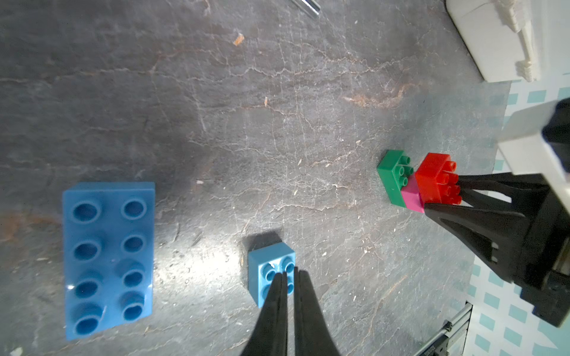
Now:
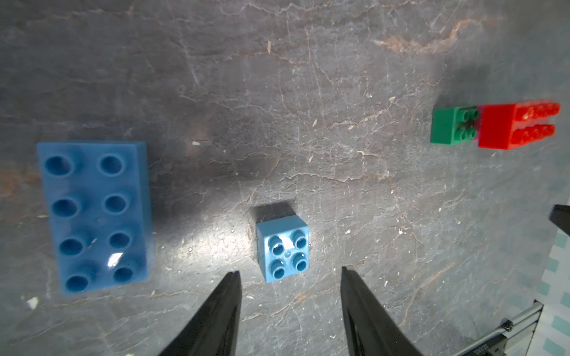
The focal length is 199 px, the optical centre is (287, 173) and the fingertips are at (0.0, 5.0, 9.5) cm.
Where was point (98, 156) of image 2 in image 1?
[123, 201]
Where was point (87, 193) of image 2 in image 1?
[106, 236]
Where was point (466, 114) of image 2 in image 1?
[402, 160]
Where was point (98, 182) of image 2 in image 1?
[119, 225]
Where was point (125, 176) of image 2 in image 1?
[145, 218]
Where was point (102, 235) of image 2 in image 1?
[116, 275]
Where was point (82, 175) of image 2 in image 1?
[104, 219]
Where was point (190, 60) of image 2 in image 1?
[200, 111]
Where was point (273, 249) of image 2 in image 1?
[266, 275]
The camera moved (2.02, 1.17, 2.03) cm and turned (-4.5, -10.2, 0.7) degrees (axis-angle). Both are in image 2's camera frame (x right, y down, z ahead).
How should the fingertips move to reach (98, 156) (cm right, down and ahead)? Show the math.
Same point in image 1: (123, 201)
Lens distortion: small
Without the rotation = (123, 201) rotated by (4.5, 10.2, -0.7) degrees = (177, 184)
Disparity in x = 177 - 98 = 79 px
Pixels from centre = 177 - 287 = -110 px
Depth = (focal length * move right - pixels from centre * move ahead) / disparity = (199 * 2.02 - (-110) * 2.03) / 79 = (401.98 - (-223.3)) / 79 = 625.28 / 79 = 7.9 cm
Right of the camera = (x - centre x) * depth / focal length = (98 - 287) * 7.9 / 199 = -7.5 cm
Down from the camera = (y - centre y) * depth / focal length = (156 - 173) * 7.9 / 199 = -0.7 cm
From the fingertips = (right, down, depth) - fingertips = (-7.5, -0.7, 7.9) - (0.0, 5.0, 9.5) = (-7.5, -5.7, -1.6) cm
Between the fingers? no
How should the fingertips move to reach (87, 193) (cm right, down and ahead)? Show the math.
Same point in image 1: (106, 236)
Lens distortion: small
Without the rotation = (106, 236) rotated by (4.5, 10.2, -0.7) degrees = (165, 214)
Disparity in x = 165 - 87 = 78 px
Pixels from centre = 165 - 287 = -122 px
Depth = (focal length * move right - pixels from centre * move ahead) / disparity = (199 * 2.02 - (-122) * 2.03) / 78 = (401.98 - (-247.66)) / 78 = 649.64 / 78 = 8.3 cm
Right of the camera = (x - centre x) * depth / focal length = (87 - 287) * 8.3 / 199 = -8.3 cm
Down from the camera = (y - centre y) * depth / focal length = (193 - 173) * 8.3 / 199 = 0.8 cm
From the fingertips = (right, down, depth) - fingertips = (-8.3, 0.8, 8.3) - (0.0, 5.0, 9.5) = (-8.3, -4.2, -1.2) cm
Between the fingers? no
